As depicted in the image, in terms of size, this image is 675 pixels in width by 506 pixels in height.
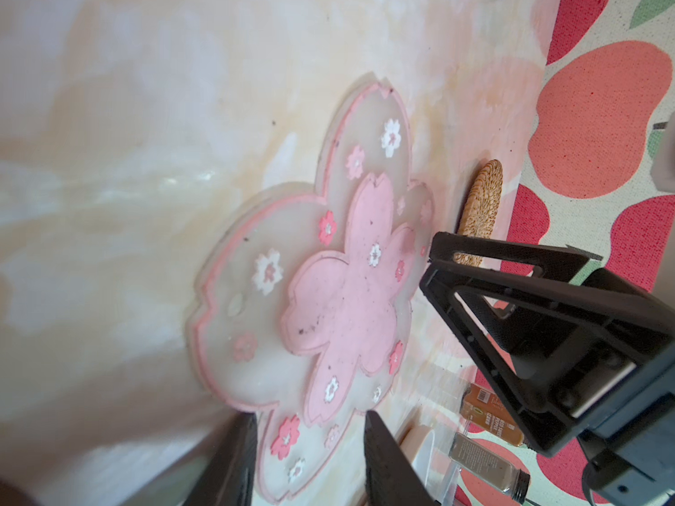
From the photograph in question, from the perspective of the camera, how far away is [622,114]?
44.3 cm

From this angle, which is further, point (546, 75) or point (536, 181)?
point (536, 181)

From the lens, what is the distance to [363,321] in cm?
14.1

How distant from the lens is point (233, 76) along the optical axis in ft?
0.209

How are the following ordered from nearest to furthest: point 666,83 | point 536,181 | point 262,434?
1. point 262,434
2. point 666,83
3. point 536,181

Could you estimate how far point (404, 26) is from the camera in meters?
0.117

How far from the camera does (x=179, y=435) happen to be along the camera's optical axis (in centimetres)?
7.2

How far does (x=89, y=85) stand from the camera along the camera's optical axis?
4.4 centimetres

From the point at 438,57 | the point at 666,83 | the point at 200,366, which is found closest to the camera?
the point at 200,366

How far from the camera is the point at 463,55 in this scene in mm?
173

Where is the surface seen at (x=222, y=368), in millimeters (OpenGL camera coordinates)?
(-31, -29, -79)

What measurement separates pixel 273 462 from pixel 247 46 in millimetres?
121

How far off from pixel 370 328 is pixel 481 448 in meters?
0.501

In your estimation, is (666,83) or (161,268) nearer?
(161,268)

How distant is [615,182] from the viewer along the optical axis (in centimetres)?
46.6

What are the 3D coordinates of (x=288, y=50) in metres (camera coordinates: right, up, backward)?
(-0.013, 0.047, -0.075)

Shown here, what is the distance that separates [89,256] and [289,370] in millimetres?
71

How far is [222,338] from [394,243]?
0.314 feet

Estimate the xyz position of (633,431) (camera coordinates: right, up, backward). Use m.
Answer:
(0.106, -0.060, -0.120)

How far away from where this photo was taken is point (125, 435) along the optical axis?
0.061 m

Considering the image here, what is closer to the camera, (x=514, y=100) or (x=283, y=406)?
(x=283, y=406)
